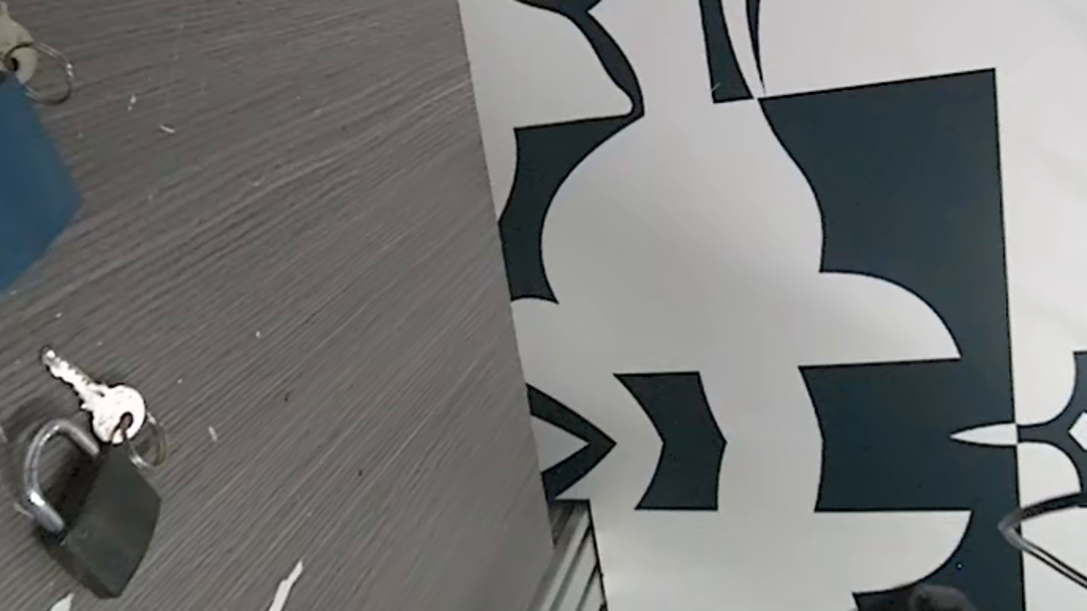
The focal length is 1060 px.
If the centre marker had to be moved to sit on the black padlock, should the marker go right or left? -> left
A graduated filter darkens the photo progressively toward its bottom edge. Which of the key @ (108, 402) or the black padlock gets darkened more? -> the black padlock
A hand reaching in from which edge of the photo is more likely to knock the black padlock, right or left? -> left
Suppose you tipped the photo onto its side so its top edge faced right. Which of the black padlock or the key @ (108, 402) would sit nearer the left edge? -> the black padlock
